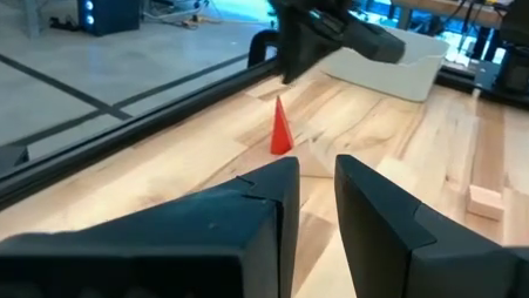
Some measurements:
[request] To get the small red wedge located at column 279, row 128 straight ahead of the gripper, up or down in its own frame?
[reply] Down.
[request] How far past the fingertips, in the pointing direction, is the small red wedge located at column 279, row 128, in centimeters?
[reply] About 30.4cm.
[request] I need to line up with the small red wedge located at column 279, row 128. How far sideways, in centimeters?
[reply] Left 1.2cm.
